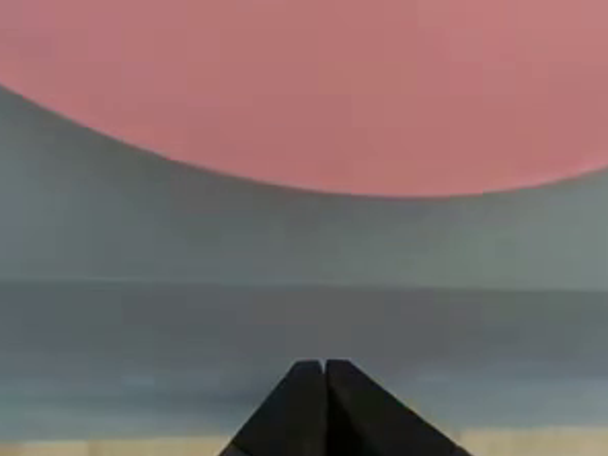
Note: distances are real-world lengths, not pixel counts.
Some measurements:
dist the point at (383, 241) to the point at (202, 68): 5.1 cm.
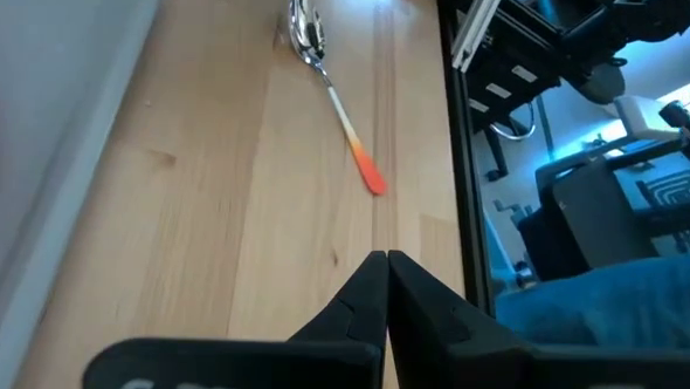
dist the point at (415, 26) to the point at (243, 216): 31.4 cm.
